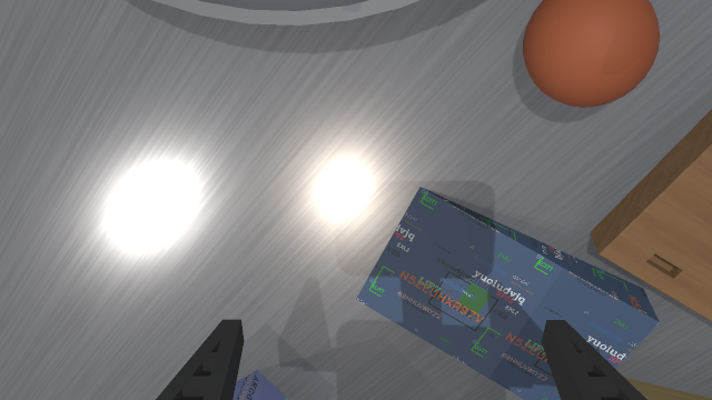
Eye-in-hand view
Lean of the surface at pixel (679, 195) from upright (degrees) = 90
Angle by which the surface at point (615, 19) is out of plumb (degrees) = 54
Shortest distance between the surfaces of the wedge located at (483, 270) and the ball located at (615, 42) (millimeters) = 61
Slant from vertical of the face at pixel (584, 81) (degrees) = 67
